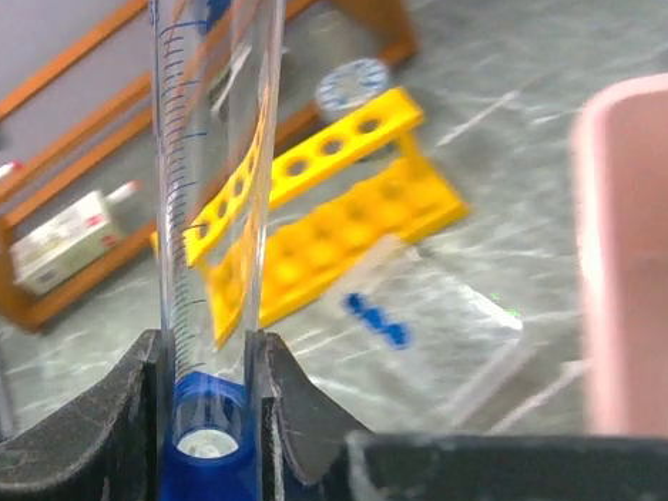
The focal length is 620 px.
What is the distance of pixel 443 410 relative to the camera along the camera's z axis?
44.3 cm

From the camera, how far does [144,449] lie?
98mm

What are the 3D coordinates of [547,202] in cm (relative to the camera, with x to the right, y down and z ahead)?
(16.2, -3.6, 50.8)

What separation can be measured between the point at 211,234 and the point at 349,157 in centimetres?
39.0

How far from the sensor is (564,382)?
431mm

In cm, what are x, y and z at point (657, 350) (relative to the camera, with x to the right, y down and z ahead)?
(20.2, 6.4, 42.2)

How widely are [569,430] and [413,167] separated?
23.7 cm

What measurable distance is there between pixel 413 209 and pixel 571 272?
12.8 cm

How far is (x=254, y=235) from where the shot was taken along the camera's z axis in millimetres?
103

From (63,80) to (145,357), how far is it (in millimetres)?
572

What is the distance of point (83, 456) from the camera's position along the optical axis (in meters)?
0.068

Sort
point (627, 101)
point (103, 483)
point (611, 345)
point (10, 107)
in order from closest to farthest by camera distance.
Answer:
point (103, 483) < point (611, 345) < point (627, 101) < point (10, 107)

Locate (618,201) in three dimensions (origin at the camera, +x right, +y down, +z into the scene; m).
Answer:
(0.164, -0.028, 0.391)

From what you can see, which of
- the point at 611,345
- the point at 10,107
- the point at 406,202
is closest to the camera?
the point at 611,345

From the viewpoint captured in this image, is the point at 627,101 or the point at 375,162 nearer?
the point at 627,101

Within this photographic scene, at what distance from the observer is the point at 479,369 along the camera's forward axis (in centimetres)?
44.5

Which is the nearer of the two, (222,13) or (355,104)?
(222,13)

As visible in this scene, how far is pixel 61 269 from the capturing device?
600mm

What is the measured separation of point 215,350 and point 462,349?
1.224 ft

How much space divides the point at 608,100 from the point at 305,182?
0.209 metres

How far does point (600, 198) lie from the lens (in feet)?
1.078

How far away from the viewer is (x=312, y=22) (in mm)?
724

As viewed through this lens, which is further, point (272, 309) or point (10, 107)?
point (10, 107)
